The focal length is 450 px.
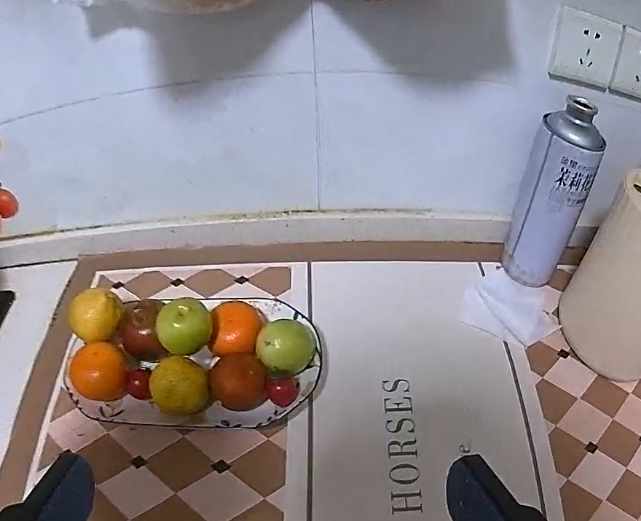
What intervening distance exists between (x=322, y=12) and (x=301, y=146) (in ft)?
0.539

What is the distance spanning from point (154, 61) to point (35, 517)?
0.458 metres

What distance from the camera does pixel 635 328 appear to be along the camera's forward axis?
39.1 cm

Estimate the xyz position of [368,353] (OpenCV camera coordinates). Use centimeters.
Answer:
(5.3, 9.8, 47.2)

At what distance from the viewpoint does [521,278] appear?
1.783ft

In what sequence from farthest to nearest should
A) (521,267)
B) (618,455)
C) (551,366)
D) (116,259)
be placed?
1. (116,259)
2. (521,267)
3. (551,366)
4. (618,455)

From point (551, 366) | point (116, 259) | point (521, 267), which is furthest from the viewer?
point (116, 259)

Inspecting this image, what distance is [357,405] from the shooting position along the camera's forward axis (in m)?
0.426

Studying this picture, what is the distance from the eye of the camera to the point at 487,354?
0.472 m

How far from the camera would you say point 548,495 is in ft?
1.148

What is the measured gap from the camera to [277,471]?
0.375 meters

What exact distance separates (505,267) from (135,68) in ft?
1.656

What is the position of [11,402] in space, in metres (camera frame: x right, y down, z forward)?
(-0.359, 0.155, 0.414)

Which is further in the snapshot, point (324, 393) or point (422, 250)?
point (422, 250)

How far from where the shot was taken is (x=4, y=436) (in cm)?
38.2

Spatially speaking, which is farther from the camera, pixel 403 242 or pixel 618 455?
pixel 403 242

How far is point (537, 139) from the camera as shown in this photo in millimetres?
462

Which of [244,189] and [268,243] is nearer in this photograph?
[244,189]

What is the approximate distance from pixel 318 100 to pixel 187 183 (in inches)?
7.55

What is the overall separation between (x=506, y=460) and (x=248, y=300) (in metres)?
0.322

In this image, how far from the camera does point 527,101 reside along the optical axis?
1.533 feet

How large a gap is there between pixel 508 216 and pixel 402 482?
38.7 cm

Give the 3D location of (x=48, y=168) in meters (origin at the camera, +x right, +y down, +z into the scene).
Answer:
(-0.342, -0.131, 0.495)
